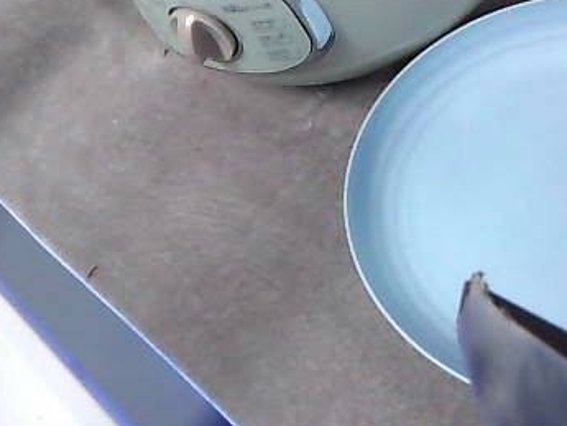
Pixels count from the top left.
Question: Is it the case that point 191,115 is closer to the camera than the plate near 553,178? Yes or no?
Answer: No.

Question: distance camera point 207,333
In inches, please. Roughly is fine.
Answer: Its depth is about 16 in.

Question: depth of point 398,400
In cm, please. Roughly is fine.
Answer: 36 cm.

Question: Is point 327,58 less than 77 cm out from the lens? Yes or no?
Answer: Yes.

